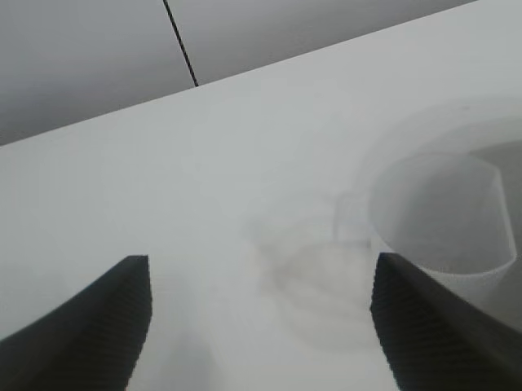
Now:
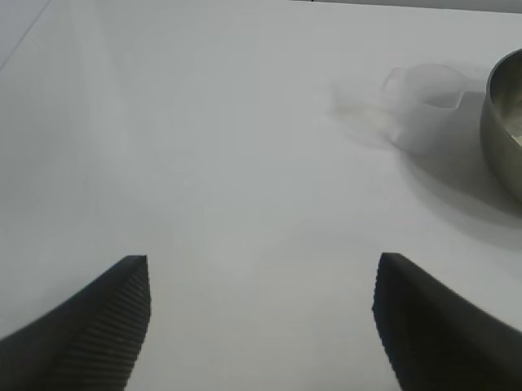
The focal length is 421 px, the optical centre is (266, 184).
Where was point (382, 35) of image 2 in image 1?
[313, 117]
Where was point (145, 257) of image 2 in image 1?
on the gripper
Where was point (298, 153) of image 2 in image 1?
out of view
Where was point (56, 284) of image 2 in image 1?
out of view
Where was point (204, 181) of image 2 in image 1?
out of view
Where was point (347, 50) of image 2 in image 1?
[271, 164]
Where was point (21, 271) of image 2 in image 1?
out of view
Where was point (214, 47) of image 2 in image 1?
[67, 243]
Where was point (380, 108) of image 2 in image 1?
[359, 252]
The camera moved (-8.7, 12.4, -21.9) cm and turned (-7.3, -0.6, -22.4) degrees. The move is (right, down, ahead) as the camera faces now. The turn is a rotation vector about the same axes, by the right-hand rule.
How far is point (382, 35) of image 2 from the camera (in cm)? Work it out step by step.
In image 1: (313, 117)
Lens distortion: small
Corrected for the turn = (313, 117) rotated by (7.3, 0.6, 22.4) degrees = (352, 87)
Parallax in y = 87 − 35 = 52 px
Pixels from centre = 87 − 184 = -97 px
Depth = (focal length × move down − pixels from centre × move ahead) ÷ parallax = (421 × 12.4 − (-97) × (-21.9)) ÷ 52 = (5220.4 − 2124.3) ÷ 52 = 3096.1 ÷ 52 = 59.5 cm
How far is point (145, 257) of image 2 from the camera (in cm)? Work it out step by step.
In image 1: it moves with the camera, so can't triangulate
Depth by eye ≈ 11.6 cm
